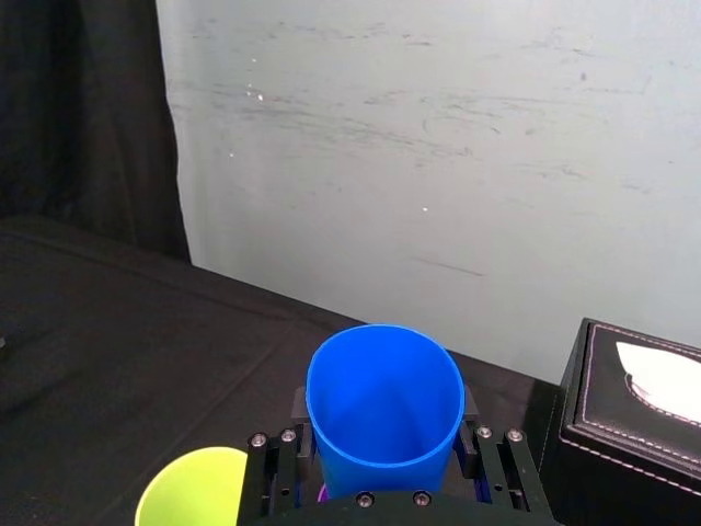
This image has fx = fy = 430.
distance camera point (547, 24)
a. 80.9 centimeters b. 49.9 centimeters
b
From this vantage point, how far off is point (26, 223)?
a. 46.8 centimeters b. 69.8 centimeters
b
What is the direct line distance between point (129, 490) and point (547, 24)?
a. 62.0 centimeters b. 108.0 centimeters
a
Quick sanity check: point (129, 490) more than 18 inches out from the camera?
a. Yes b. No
b
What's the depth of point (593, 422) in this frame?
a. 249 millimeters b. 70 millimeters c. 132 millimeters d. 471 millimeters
a
